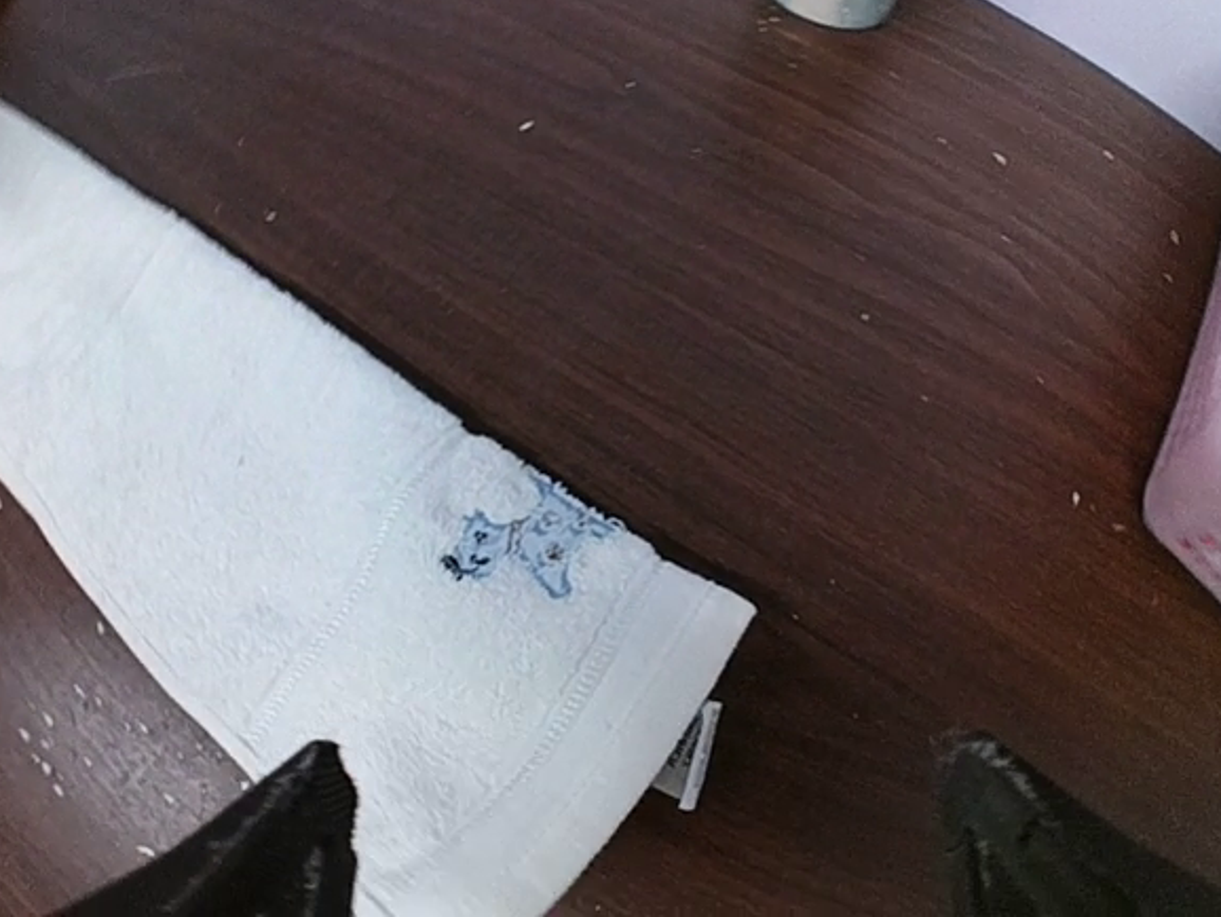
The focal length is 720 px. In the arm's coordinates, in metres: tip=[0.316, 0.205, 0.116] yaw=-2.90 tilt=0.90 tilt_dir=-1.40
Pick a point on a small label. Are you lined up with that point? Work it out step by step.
Small label: at (681, 778)
Going straight down, the gripper lands at: (620, 771)
Error right in the image ≈ 0.016 m
Error up in the image ≈ -0.002 m
Image right, in the arm's axes = (cos(yaw), sin(yaw)) = (cos(-2.90), sin(-2.90)) = (-0.971, -0.239)
Image up, in the arm's axes = (-sin(yaw), cos(yaw)) = (0.239, -0.971)
Move = error right × image right + error up × image up = 0.016 × (-0.971, -0.239) + (-0.002) × (0.239, -0.971) = (-0.016, -0.002) m
New position = tip + move = (0.316, 0.205) + (-0.016, -0.002) = (0.300, 0.203) m
Length of the move = √((-0.016)² + (-0.002)²) = 0.016 m
Lined up (within 0.02 m)? 0.016 < 0.02, so yes
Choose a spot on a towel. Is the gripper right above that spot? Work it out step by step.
Towel: at (324, 563)
Going straight down, the gripper lands at: (620, 771)
Error right in the image ≈ -0.090 m
Error up in the image ≈ 0.057 m
Image right, in the arm's axes = (cos(yaw), sin(yaw)) = (cos(-2.90), sin(-2.90)) = (-0.971, -0.239)
Image up, in the arm's axes = (-sin(yaw), cos(yaw)) = (0.239, -0.971)
Move = error right × image right + error up × image up = -0.090 × (-0.971, -0.239) + 0.057 × (0.239, -0.971) = (0.101, -0.034) m
New position = tip + move = (0.316, 0.205) + (0.101, -0.034) = (0.417, 0.171) m
Length of the move = √(0.101² + (-0.034)²) = 0.107 m
Lined up (within 0.02 m)? 0.107 ≥ 0.02, so no
